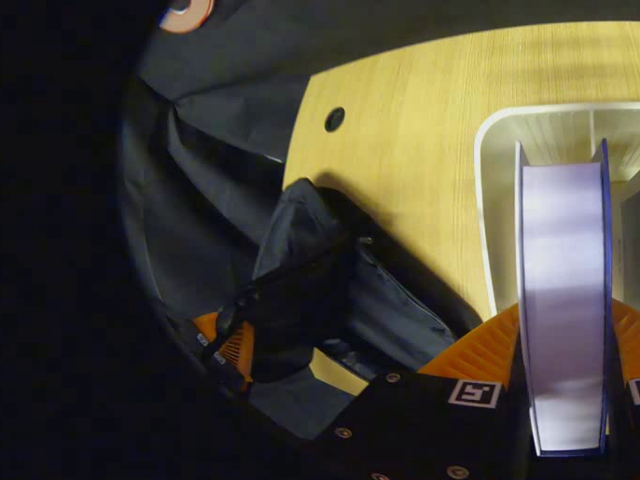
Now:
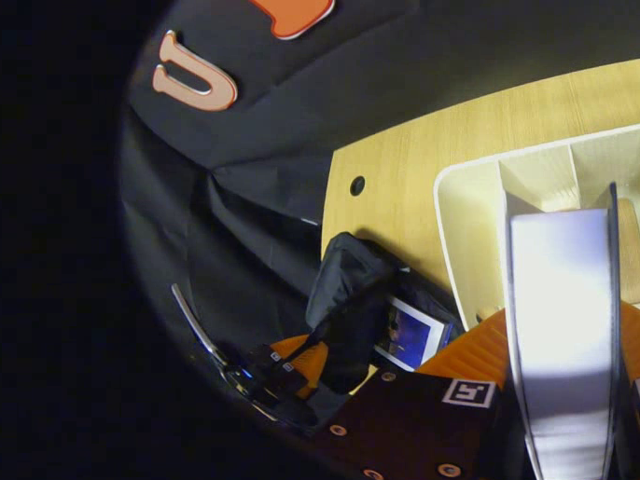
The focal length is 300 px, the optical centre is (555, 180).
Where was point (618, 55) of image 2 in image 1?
out of view
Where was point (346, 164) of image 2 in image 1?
[324, 92]
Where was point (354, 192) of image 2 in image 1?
[330, 127]
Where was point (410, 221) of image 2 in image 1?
[397, 167]
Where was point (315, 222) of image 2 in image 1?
[279, 159]
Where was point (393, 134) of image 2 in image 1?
[390, 61]
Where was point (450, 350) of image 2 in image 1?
on the gripper
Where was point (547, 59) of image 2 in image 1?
out of view
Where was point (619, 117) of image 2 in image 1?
out of view
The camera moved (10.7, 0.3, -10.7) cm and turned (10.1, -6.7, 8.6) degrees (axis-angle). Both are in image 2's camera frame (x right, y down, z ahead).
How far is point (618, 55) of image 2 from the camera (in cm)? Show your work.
Match in image 1: out of view, so can't triangulate
Estimated depth ≈ 50.8 cm
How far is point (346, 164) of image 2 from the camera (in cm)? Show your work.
Match in image 1: (324, 92)
Lens distortion: too large to triangulate
Estimated depth ≈ 64.4 cm
